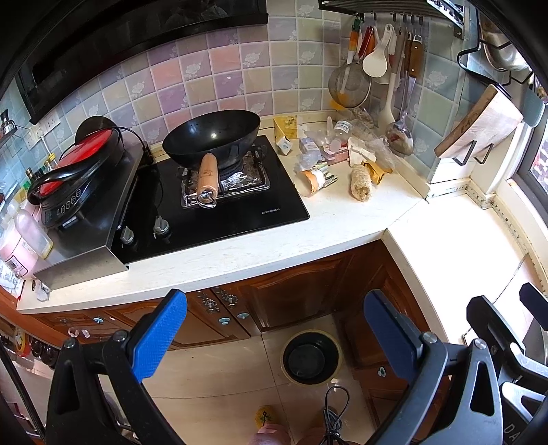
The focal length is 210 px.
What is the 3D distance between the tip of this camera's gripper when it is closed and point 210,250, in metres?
0.282

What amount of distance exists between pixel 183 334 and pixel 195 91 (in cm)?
83.9

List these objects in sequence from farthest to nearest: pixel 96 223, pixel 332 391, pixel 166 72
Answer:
pixel 332 391
pixel 166 72
pixel 96 223

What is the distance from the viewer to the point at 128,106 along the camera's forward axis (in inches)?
19.17

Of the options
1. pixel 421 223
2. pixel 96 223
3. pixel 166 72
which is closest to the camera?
pixel 96 223

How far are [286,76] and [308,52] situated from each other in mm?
126

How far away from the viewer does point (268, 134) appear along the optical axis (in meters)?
0.674

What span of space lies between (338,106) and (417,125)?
0.920 ft

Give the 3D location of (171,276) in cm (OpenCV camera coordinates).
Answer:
(-18.9, 8.3, 35.4)

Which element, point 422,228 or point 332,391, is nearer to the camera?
point 422,228

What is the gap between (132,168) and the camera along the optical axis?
467 mm

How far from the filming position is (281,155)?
0.577 meters

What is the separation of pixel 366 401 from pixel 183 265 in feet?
3.111

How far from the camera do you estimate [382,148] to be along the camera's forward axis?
455mm

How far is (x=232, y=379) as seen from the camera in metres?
0.806

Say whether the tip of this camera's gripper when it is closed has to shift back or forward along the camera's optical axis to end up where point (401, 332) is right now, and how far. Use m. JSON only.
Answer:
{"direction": "back", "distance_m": 0.064}

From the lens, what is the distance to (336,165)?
1.769ft

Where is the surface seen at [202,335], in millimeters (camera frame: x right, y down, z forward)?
(-270, 396, 703)

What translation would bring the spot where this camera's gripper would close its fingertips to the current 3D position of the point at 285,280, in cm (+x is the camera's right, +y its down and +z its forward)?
(2.9, 8.1, 35.8)

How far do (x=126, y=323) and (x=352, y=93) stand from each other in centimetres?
92.0

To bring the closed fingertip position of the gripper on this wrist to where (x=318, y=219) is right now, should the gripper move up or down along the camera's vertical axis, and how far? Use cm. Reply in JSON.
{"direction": "up", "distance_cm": 5.9}

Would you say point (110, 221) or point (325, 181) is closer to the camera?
point (110, 221)

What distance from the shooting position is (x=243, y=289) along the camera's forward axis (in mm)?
461

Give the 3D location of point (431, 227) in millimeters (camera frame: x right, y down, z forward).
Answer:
(364, -10, 385)

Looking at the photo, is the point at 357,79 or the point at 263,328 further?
the point at 263,328

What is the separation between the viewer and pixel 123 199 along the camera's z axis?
15.73 inches
